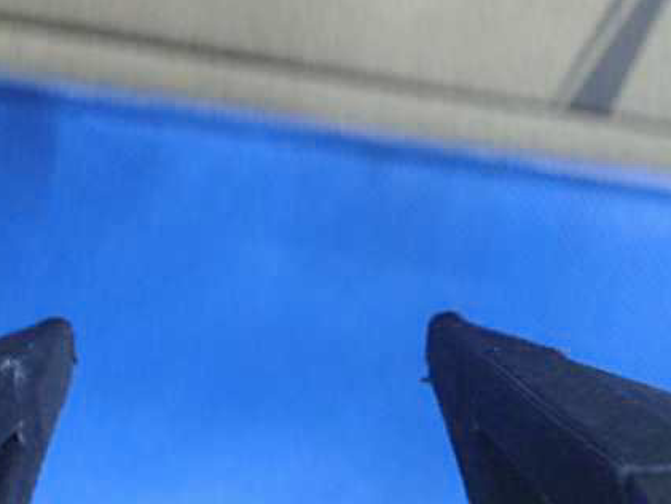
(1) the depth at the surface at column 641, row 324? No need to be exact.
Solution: 21 cm
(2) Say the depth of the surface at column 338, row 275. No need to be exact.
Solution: 21 cm
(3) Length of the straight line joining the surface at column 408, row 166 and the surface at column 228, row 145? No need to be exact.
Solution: 4 cm
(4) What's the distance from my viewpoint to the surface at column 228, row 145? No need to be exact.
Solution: 20 cm
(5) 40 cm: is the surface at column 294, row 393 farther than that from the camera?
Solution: no
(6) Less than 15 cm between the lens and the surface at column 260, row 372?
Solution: no
